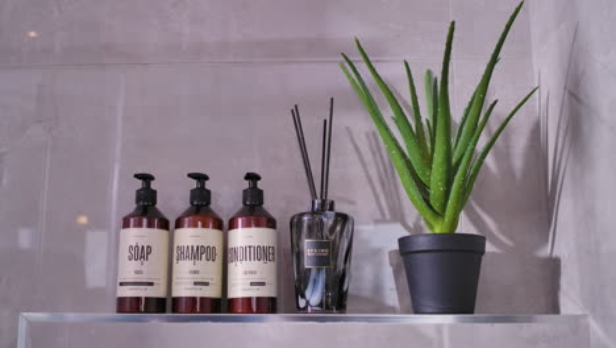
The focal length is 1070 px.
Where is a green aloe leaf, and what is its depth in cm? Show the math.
Position in the image: (442, 136)
Opposite edges: (438, 211), (452, 23)
Size in the image = √((452 − 438)² + (211 − 23)²) = 189 px
Real size ≈ 28.0 cm
Distance from the camera = focal length × real size ÷ size in the image = 1070 × 28.0 ÷ 189 = 158.5 cm
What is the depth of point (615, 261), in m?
1.452
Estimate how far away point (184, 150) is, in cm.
176.1
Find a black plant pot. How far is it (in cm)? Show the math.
Position in the image: (442, 270)
Opposite edges: (437, 235), (449, 313)
Size in the image = √((449 − 437)² + (313 − 235)²) = 79 px
Real size ≈ 11.5 cm
Distance from the camera = focal length × real size ÷ size in the image = 1070 × 11.5 ÷ 79 = 155.8 cm
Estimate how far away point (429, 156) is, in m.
1.644
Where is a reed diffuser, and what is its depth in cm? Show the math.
Position in the image: (320, 237)
Opposite edges: (323, 311), (331, 100)
Size in the image = √((331 − 323)² + (311 − 100)²) = 211 px
Real size ≈ 31.8 cm
Distance from the camera = focal length × real size ÷ size in the image = 1070 × 31.8 ÷ 211 = 161.3 cm
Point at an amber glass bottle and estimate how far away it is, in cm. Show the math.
Position in the image: (252, 255)
Opposite edges: (252, 313), (253, 173)
Size in the image = √((253 − 252)² + (313 − 173)²) = 140 px
Real size ≈ 20.9 cm
Distance from the camera = focal length × real size ÷ size in the image = 1070 × 20.9 ÷ 140 = 159.7 cm
